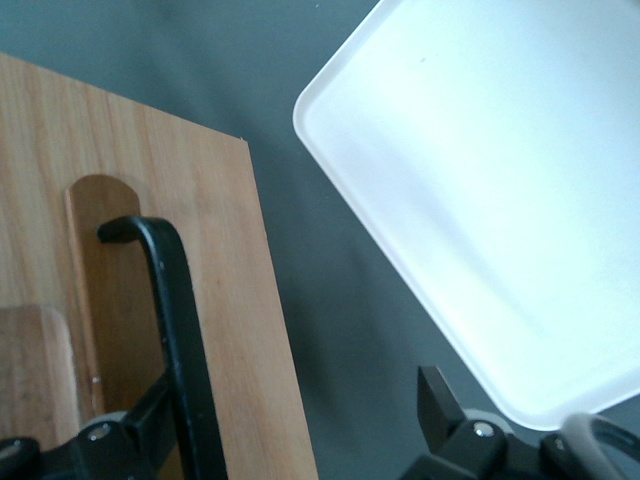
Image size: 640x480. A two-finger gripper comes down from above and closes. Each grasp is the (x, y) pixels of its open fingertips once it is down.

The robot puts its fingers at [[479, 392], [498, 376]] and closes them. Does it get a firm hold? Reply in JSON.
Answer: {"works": true}

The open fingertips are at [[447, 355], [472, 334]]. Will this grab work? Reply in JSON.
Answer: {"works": true}

